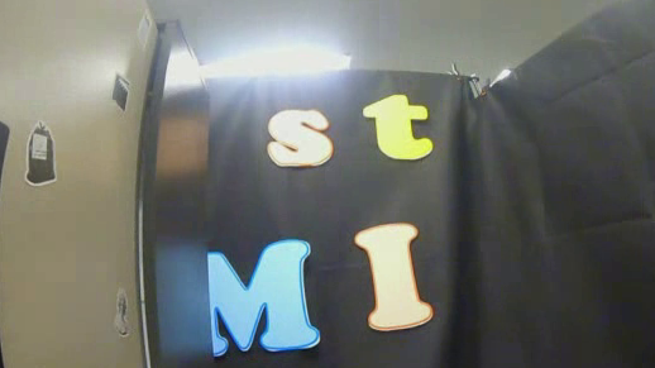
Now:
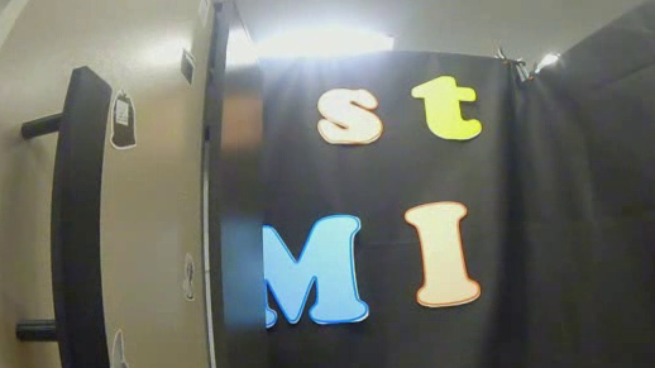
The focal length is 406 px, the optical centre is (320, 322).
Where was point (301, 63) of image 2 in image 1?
[252, 84]
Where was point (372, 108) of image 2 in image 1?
[322, 129]
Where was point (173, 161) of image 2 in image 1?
[103, 192]
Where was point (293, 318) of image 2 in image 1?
[245, 345]
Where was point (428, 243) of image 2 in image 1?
[378, 266]
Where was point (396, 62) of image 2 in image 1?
[348, 81]
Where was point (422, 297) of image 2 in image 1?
[374, 321]
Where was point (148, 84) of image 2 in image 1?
[74, 113]
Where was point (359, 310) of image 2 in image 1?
[310, 336]
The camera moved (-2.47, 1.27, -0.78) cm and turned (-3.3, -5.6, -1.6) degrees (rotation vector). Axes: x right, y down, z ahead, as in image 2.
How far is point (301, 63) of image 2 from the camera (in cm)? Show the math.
In image 1: (252, 84)
Lens distortion: too large to triangulate
Depth ≈ 103.6 cm
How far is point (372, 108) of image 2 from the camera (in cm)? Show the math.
In image 1: (322, 129)
Lens distortion: too large to triangulate
Depth ≈ 101.5 cm
